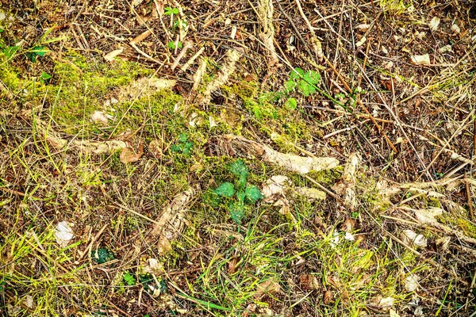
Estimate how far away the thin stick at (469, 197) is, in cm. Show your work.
Opposite edges: (465, 174), (472, 219)
True span ≈ 36.0 cm
Apparent span = √((472 − 465)² + (219 − 174)²) = 46 px
Focal length ≈ 340 px
Depth = focal length × true span / apparent span = 340 × 36.0 / 46 = 266.1 cm
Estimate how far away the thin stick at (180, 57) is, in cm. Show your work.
Opposite edges: (191, 41), (170, 68)
True span ≈ 25.1 cm
Apparent span = √((191 − 170)² + (68 − 41)²) = 34 px
Depth = focal length × true span / apparent span = 340 × 25.1 / 34 = 251.0 cm
